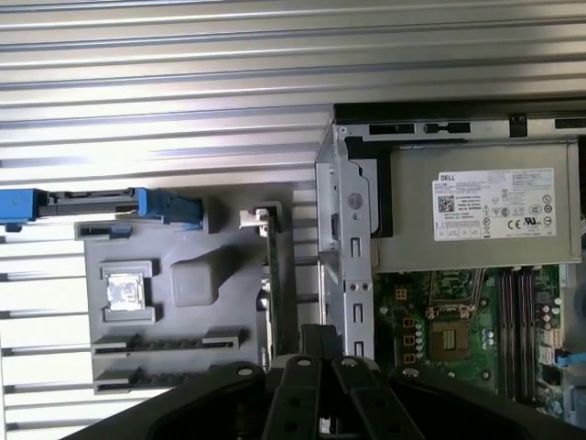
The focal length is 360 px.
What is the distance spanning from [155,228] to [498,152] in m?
0.309

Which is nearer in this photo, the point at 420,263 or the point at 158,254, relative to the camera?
the point at 420,263

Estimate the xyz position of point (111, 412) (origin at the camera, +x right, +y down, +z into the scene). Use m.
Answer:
(-0.195, 0.200, 0.382)

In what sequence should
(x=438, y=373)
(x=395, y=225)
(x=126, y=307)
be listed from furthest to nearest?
(x=126, y=307), (x=395, y=225), (x=438, y=373)

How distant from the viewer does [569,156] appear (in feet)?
0.737

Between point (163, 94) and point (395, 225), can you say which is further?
point (163, 94)

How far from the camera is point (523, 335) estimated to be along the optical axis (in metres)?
0.364

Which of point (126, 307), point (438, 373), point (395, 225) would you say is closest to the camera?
point (438, 373)

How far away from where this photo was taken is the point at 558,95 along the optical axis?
376 millimetres

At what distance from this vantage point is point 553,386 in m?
0.369

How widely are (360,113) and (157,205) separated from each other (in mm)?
136

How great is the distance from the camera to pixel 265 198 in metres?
0.376

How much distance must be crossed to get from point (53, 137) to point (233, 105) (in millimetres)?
193

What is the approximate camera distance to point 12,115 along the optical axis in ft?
1.236

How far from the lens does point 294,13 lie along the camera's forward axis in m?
0.375

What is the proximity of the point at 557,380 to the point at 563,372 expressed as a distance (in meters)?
0.024

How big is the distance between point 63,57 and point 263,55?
210 millimetres

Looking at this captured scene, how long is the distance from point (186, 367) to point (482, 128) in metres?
0.340

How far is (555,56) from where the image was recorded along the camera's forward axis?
37.6 centimetres

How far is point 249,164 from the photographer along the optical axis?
0.377 metres

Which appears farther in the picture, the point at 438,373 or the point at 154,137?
the point at 154,137

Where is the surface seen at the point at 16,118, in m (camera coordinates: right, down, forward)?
(-0.291, -0.111, 0.377)

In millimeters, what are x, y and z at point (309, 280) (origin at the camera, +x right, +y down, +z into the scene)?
(16, 59, 379)
